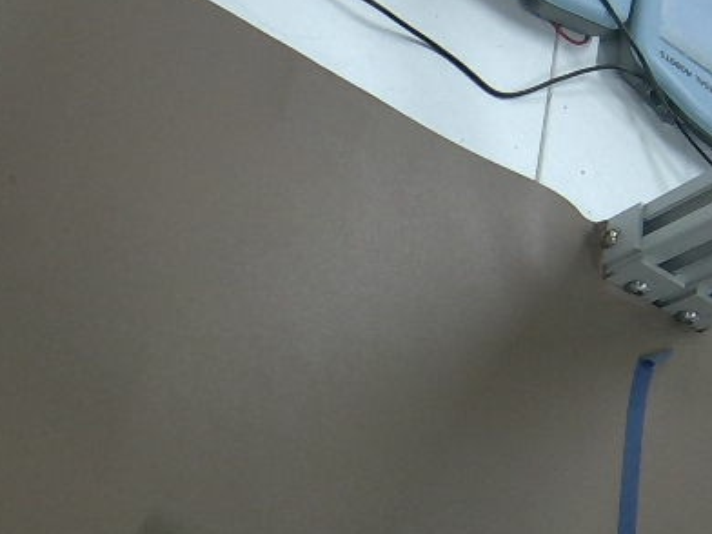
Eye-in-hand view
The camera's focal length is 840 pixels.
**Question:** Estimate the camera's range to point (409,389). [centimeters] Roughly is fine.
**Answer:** ~33 centimetres.

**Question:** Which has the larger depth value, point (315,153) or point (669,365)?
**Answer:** Point (669,365).

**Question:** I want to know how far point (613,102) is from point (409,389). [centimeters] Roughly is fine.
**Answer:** ~41 centimetres.

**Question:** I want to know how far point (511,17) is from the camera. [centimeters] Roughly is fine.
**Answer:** ~63 centimetres.

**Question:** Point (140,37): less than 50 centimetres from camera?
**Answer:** Yes.

